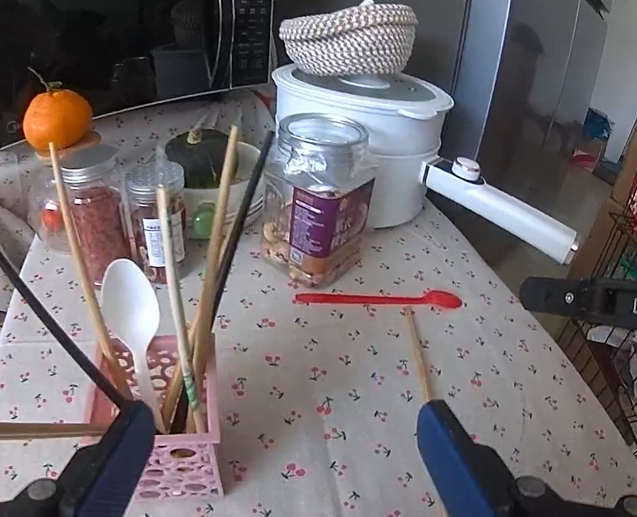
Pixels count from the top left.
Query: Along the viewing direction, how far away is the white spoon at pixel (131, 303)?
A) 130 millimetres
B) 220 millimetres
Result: B
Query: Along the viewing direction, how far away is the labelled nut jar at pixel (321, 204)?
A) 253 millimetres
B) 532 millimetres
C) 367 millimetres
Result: C
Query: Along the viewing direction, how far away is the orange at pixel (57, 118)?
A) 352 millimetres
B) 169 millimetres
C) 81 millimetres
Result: A
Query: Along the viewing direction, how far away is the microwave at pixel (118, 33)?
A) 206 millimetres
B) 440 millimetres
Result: B
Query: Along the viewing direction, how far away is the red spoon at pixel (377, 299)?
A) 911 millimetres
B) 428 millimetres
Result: B
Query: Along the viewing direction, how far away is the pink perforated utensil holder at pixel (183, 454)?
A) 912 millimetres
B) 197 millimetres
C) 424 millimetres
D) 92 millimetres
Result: B
